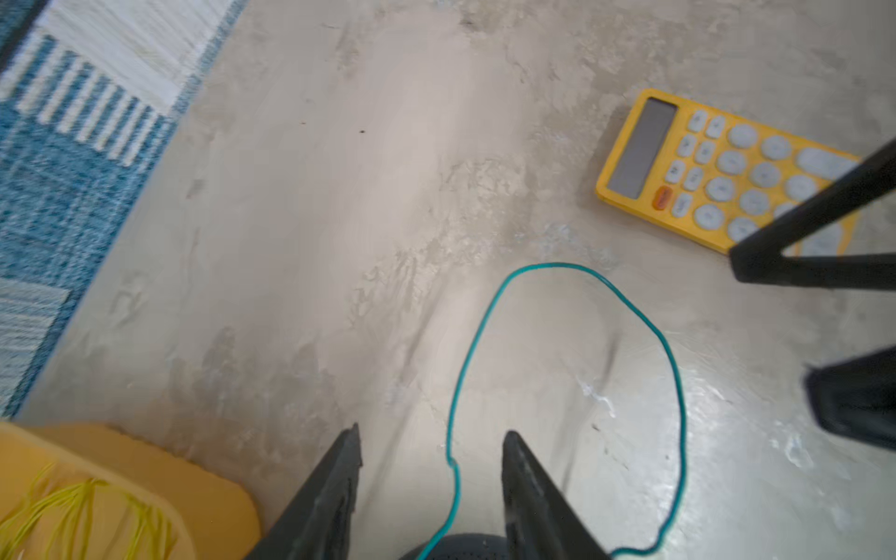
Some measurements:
- Operator check: the yellow calculator near (717, 169) left or right of TCP?
- Should be right.
